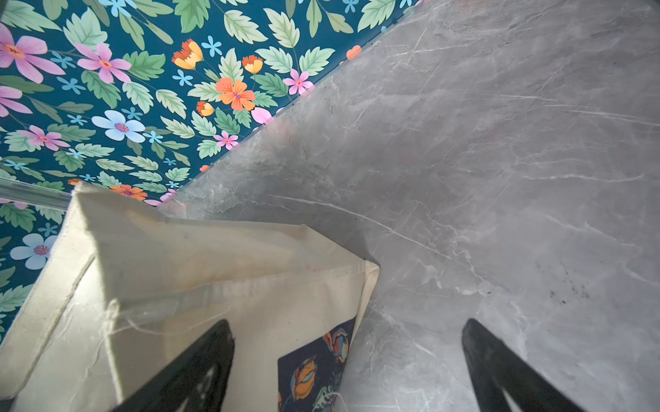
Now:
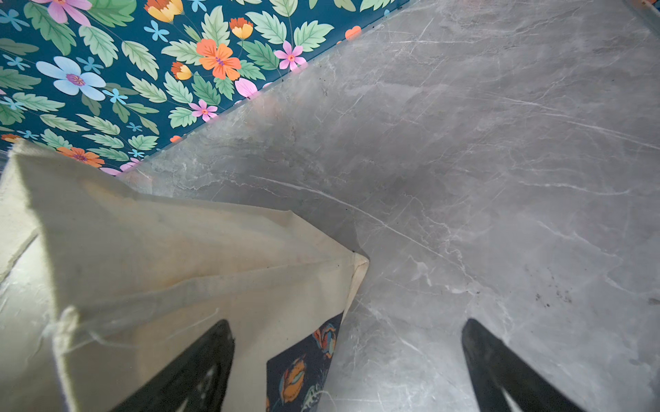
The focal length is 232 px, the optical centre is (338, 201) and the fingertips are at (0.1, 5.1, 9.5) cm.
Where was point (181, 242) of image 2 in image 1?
[202, 253]
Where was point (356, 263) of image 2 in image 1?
[367, 270]
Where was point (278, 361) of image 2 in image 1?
[288, 359]
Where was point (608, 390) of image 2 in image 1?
[638, 390]
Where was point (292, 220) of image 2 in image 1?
[305, 233]
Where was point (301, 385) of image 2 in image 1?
[312, 385]
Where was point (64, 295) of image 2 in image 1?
[111, 292]
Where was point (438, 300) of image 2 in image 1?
[449, 302]
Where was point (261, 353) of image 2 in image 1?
[271, 351]
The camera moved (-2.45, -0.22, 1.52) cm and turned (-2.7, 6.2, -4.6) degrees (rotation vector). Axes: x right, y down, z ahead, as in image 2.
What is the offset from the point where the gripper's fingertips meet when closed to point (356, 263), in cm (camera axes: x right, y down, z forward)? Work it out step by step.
Same point in image 1: (367, 270)
Lens distortion: small
With the camera's turn undone = (367, 270) rotated by (2.7, -6.2, 4.6) degrees = (336, 259)
Parallax in x = 336 - 356 = -20 px
Pixels from centre = 336 - 338 = -2 px
Depth = (focal length * move right - pixels from centre * move ahead) / parallax = (232 * (-2.45) - (-2) * 1.52) / (-20) = (-568.4 - (-3.04)) / (-20) = -565.36 / (-20) = 28.3 cm
Right of the camera ~ 2.2 cm
Down from the camera ~ 7.1 cm
From the fingertips = (right, down, depth) - fingertips = (2.2, 7.1, 28.3) - (0.1, 5.1, 9.5) = (2.1, 2.0, 18.8) cm
Between the fingers? no
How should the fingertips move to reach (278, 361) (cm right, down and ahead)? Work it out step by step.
Same point in image 1: (288, 359)
Lens distortion: small
With the camera's turn undone = (288, 359) rotated by (2.7, -6.2, 4.6) degrees = (251, 343)
Parallax in x = 251 - 278 = -27 px
Pixels from centre = 251 - 338 = -87 px
Depth = (focal length * move right - pixels from centre * move ahead) / parallax = (232 * (-2.45) - (-87) * 1.52) / (-27) = (-568.4 - (-132.24)) / (-27) = -436.16 / (-27) = 16.2 cm
Right of the camera ~ -4.2 cm
Down from the camera ~ 10.5 cm
From the fingertips = (right, down, depth) - fingertips = (-4.2, 10.5, 16.2) - (0.1, 5.1, 9.5) = (-4.3, 5.4, 6.7) cm
Between the fingers? no
